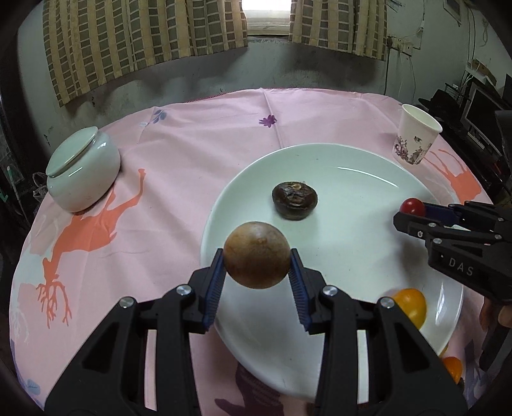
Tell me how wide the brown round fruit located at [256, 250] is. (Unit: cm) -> 3.6cm
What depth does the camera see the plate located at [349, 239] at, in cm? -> 16.8cm
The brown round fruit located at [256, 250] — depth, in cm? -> 9.6cm
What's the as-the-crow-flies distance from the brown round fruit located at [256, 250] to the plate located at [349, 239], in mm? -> 113mm
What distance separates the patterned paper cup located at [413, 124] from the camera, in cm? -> 18.7cm
